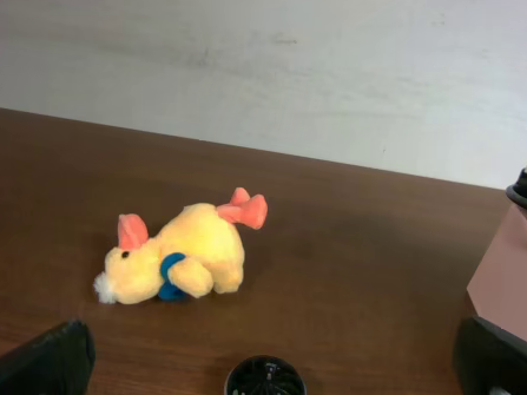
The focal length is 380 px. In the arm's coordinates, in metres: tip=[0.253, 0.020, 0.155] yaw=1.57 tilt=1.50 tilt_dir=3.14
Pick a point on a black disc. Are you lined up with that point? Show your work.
Black disc: at (265, 389)
Where the gripper would land if lowered straight down: below the picture
Offset right in the picture ≈ 0.015 m
Offset up in the picture ≈ 0.081 m
Picture right, in the arm's axes = (cos(yaw), sin(yaw)) = (cos(1.57), sin(1.57)) = (0.001, 1.000)
Picture up, in the arm's axes = (-sin(yaw), cos(yaw)) = (-1.000, 0.001)
Move = offset right × picture right + offset up × picture up = 0.015 × (0.001, 1.000) + 0.081 × (-1.000, 0.001) = (-0.081, 0.015) m
Target = tip + move = (0.253, 0.020) + (-0.081, 0.015) = (0.172, 0.035) m
Length of the move = √((-0.081)² + 0.015²) = 0.082 m
Lined up (within 0.02 m)? 0.082 ≥ 0.02, so no
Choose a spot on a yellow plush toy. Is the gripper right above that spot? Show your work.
Yellow plush toy: at (171, 265)
Where the gripper would land if lowered straight down: below the picture
Offset right in the picture ≈ -0.064 m
Offset up in the picture ≈ 0.169 m
Picture right, in the arm's axes = (cos(yaw), sin(yaw)) = (cos(1.57), sin(1.57)) = (0.001, 1.000)
Picture up, in the arm's axes = (-sin(yaw), cos(yaw)) = (-1.000, 0.001)
Move = offset right × picture right + offset up × picture up = -0.064 × (0.001, 1.000) + 0.169 × (-1.000, 0.001) = (-0.169, -0.064) m
Target = tip + move = (0.253, 0.020) + (-0.169, -0.064) = (0.084, -0.044) m
Length of the move = √((-0.169)² + (-0.064)²) = 0.181 m
Lined up (within 0.02 m)? 0.181 ≥ 0.02, so no
